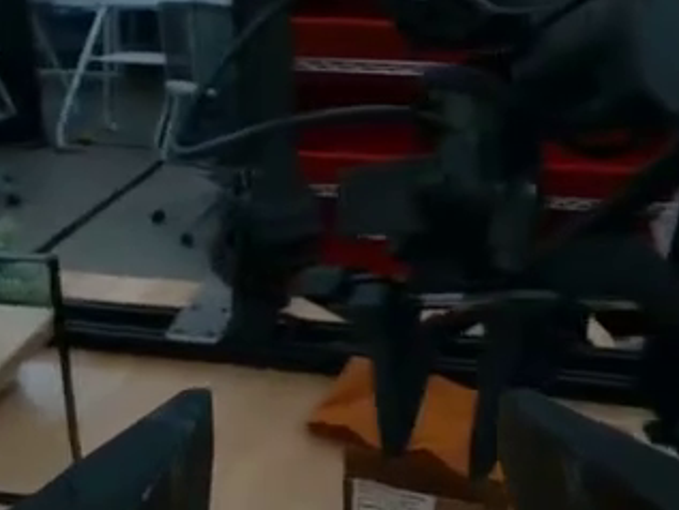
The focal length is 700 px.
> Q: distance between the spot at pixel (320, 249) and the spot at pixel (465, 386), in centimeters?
Approximately 17.6 cm.
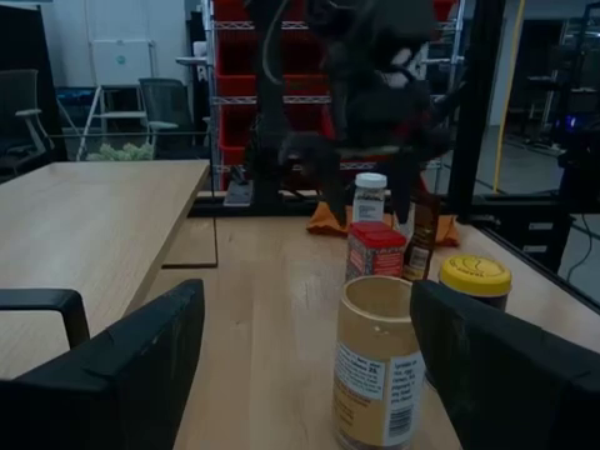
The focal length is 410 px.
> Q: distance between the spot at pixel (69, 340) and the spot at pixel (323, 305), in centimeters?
Approximately 35.7 cm.
